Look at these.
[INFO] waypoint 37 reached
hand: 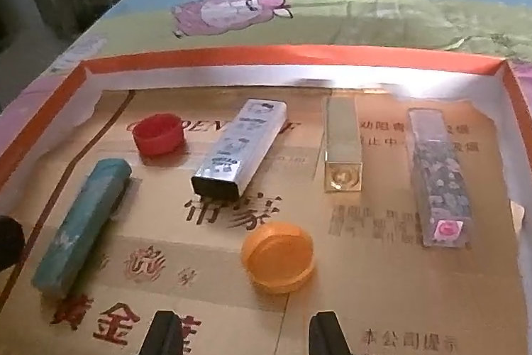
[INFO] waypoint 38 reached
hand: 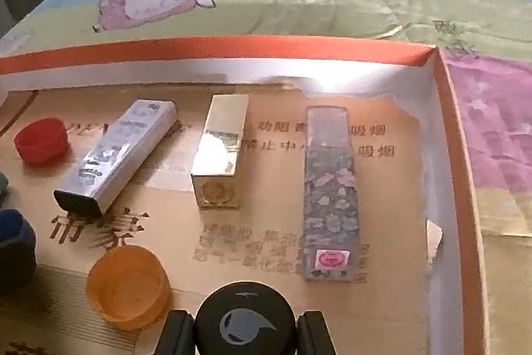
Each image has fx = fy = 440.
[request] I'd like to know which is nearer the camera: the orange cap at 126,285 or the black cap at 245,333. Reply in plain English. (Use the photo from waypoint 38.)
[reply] The black cap is nearer the lens.
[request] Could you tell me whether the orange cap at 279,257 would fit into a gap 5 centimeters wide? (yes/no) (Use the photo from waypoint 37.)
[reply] Yes.
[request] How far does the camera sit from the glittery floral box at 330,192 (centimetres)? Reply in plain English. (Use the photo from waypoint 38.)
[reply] Roughly 16 centimeters.
